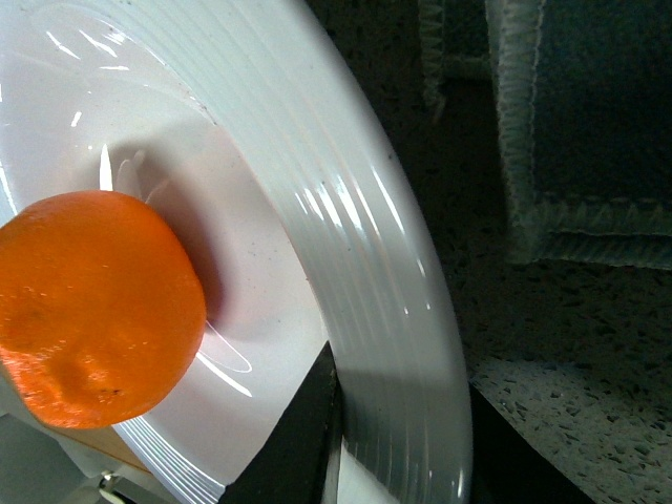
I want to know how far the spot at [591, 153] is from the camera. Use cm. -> 7.2 cm
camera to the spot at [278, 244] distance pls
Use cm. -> 11.8 cm
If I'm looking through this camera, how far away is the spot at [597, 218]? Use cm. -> 7.5 cm
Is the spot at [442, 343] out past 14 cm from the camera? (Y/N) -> N
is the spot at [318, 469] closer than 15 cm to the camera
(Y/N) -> Y
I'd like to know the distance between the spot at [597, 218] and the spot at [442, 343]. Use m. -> 0.039 m
